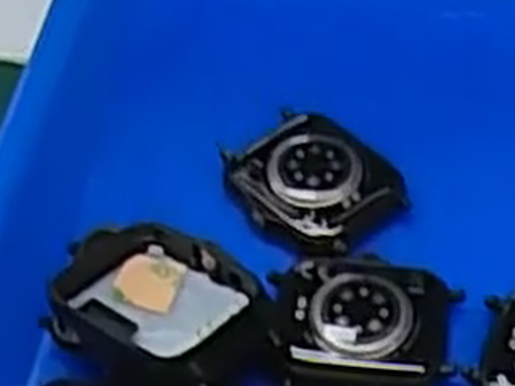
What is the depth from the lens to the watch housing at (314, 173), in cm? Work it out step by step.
Edge pixels: (283, 110), (371, 235)
Actual size across the line of sight ≈ 4.0 cm
Size in pixels = √((371 - 283)² + (235 - 110)²) = 153 px
Focal length ≈ 1270 px
Depth = focal length × actual size / size in pixels = 1270 × 4.0 / 153 = 33.2 cm
